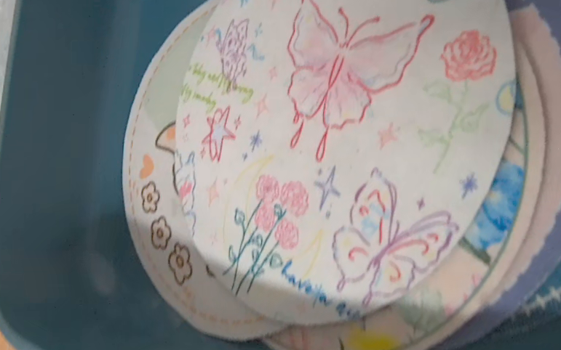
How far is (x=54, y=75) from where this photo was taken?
0.977 feet

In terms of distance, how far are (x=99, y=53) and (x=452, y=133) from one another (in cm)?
23.0

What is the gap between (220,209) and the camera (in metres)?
0.259

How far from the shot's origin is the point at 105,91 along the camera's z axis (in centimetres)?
32.1

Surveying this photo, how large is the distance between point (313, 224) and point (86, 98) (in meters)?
0.178

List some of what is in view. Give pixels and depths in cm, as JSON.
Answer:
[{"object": "cream butterfly coaster", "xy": [345, 108], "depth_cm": 22.5}]

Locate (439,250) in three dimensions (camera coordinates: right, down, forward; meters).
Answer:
(0.064, 0.029, 0.201)

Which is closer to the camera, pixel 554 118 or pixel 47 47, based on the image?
pixel 554 118

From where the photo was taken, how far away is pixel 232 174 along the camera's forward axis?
10.06 inches

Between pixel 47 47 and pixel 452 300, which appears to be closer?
pixel 452 300

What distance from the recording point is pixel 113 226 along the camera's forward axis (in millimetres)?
318

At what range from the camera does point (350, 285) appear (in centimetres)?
22.1

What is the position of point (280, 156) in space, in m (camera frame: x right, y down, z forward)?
(-0.001, -0.008, 0.242)

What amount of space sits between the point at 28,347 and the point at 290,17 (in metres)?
0.207

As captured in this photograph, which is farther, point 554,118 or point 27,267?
point 27,267

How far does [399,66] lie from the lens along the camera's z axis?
213 millimetres

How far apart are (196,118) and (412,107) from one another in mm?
123

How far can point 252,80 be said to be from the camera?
10.04 inches
